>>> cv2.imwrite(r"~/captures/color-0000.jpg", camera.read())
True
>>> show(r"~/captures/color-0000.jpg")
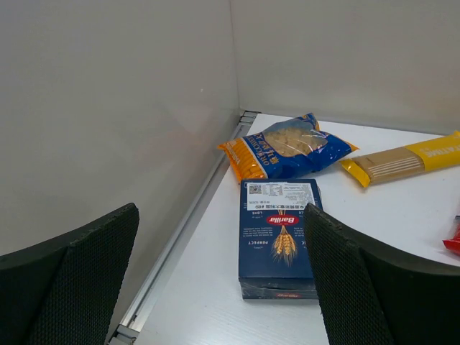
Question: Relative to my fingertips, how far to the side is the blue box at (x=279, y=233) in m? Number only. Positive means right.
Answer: +0.080

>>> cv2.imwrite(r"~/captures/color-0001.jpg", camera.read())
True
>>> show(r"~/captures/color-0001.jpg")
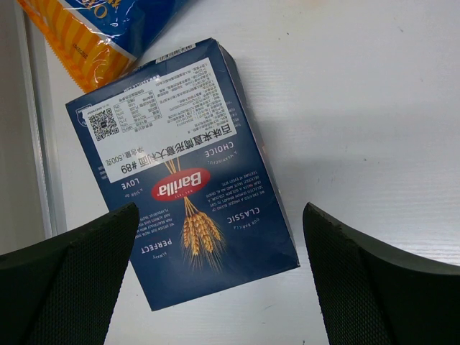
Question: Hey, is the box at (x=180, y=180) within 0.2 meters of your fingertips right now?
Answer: yes

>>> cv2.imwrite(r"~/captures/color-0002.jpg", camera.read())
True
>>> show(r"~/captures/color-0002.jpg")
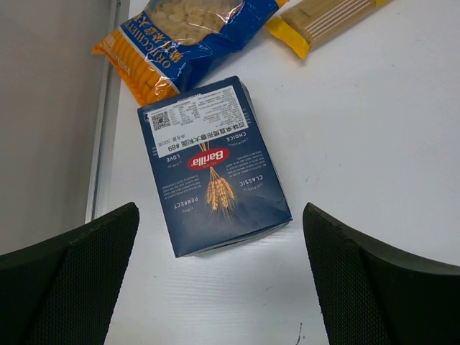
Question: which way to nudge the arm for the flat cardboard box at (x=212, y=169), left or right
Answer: left

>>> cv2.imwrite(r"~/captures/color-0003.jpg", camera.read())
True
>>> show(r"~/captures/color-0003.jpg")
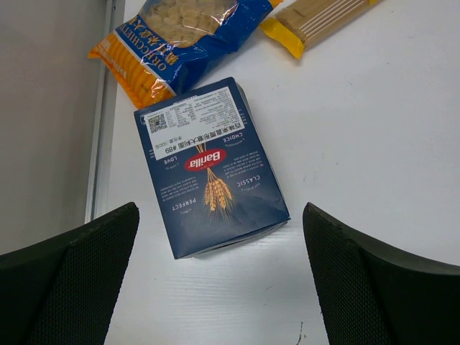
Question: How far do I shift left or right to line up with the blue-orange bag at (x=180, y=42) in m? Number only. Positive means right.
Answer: -0.069

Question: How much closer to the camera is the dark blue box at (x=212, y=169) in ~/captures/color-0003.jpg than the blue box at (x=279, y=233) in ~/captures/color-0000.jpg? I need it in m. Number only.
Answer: 0.103

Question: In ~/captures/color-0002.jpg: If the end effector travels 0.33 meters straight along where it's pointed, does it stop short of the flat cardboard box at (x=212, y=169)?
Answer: no

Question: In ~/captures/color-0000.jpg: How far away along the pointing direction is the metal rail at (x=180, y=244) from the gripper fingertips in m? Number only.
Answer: 0.159

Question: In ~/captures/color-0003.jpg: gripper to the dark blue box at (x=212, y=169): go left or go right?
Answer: left

